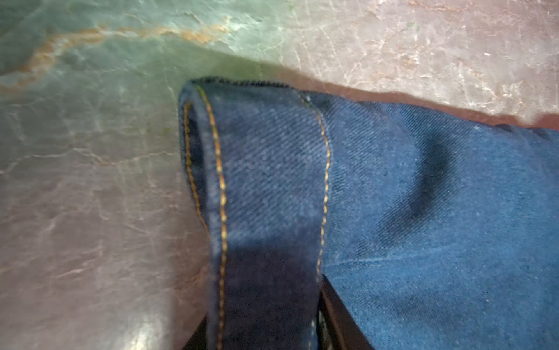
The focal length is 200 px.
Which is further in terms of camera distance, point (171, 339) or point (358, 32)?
point (358, 32)

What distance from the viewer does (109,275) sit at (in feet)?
0.28

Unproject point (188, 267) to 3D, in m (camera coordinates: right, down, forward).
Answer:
(-0.042, 0.041, 0.093)

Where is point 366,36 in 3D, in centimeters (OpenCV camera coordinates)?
(5.8, -8.3, 12.7)

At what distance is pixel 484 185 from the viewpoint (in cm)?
12.0

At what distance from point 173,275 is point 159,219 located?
0.082 feet

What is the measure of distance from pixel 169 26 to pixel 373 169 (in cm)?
11.8

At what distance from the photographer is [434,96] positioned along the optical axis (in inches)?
5.62

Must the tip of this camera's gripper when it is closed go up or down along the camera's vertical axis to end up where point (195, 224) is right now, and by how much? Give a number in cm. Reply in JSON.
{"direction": "up", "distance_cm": 2.8}

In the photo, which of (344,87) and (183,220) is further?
(344,87)

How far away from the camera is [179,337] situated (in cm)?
9.1

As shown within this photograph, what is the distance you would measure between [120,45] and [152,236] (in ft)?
0.27

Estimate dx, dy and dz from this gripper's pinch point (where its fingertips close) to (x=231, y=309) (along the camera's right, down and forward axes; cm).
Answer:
(-1.3, -1.3, -3.5)

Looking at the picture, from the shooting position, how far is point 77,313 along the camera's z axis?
0.08m

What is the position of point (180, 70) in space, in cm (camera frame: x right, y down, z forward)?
(-4.6, -4.6, 9.5)

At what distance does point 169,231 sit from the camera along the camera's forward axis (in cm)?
9.1

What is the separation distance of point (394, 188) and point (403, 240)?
2.5cm

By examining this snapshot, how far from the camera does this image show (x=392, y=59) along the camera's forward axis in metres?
0.13

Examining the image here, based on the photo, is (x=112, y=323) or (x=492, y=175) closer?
(x=112, y=323)

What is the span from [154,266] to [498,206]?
19.7 cm

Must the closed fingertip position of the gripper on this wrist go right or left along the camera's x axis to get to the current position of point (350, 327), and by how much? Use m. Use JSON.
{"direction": "right", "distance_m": 0.024}

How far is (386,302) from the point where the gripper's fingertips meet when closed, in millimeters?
62

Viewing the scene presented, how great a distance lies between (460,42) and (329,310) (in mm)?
207

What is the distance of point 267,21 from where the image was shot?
0.355ft

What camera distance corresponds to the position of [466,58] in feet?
0.51
